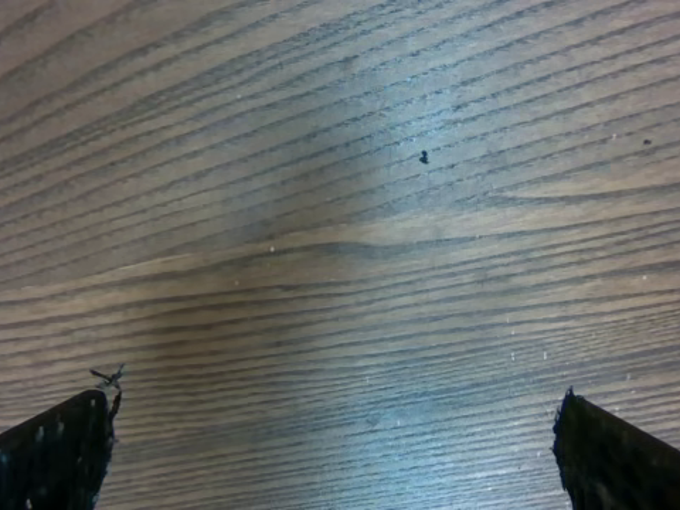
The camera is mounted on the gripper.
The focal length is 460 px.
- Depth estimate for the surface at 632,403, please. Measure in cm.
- The depth is 18.6 cm.
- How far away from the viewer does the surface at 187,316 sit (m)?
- 0.184 m or so.
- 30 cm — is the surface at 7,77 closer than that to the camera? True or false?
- true
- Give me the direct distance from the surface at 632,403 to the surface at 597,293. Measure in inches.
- approx 1.9 in
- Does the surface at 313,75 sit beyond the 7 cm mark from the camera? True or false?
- true
